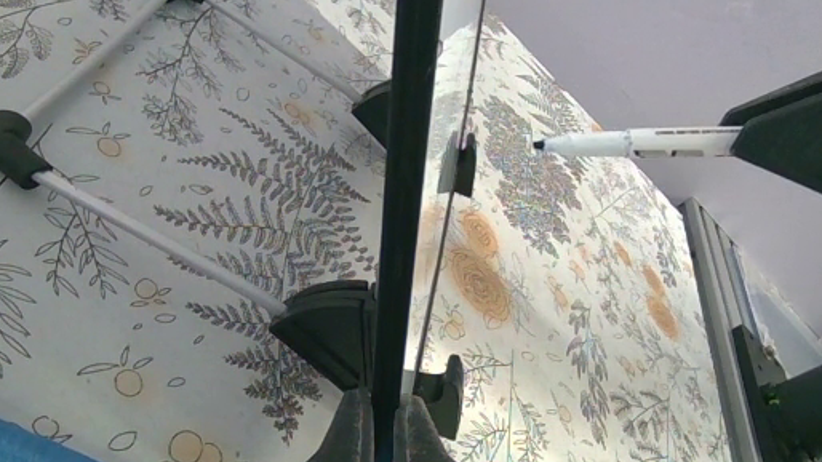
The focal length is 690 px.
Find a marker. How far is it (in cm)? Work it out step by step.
Location: (667, 141)
Opposite edges: (533, 145), (734, 141)
Size in pixels = sqrt((734 - 533)^2 + (145 - 141)^2) = 201 px
Real size ≈ 7.0 cm
Depth = focal length * real size / size in pixels = 690 * 7.0 / 201 = 24.0 cm
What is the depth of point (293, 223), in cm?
28.3
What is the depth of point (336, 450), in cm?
10.7
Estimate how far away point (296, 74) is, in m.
0.346
